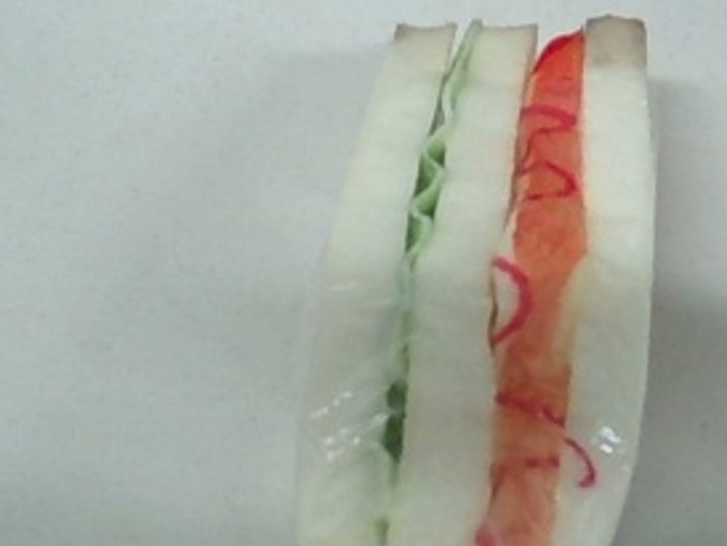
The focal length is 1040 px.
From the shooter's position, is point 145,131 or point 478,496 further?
point 145,131

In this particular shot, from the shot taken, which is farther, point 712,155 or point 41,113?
point 41,113

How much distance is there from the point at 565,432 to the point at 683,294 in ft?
0.35

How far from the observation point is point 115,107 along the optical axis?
24.0 cm

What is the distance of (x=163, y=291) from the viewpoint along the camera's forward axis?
245 millimetres

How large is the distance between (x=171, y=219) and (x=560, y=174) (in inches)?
4.43

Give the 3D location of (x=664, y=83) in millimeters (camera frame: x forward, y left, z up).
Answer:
(221, -66, 41)

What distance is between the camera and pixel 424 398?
13.5 centimetres

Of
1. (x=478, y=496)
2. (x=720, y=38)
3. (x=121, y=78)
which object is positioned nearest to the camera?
(x=478, y=496)

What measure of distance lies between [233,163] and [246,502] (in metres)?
0.08

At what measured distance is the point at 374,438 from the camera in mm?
134

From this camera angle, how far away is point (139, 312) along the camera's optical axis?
0.25 metres

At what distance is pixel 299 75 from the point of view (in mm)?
233

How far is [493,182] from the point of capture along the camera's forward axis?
0.514 feet

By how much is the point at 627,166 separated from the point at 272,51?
0.10 meters

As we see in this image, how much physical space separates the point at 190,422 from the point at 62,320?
0.04 meters

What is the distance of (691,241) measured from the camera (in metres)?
0.23

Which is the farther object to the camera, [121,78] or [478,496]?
[121,78]

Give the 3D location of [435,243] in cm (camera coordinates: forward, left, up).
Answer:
(14.9, -1.1, 0.4)

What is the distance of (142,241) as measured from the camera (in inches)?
9.61

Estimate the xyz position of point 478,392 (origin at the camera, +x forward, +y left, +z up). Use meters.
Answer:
(0.135, -0.015, -0.016)

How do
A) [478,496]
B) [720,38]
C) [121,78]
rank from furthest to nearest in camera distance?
[121,78]
[720,38]
[478,496]

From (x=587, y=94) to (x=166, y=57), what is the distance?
0.348 ft
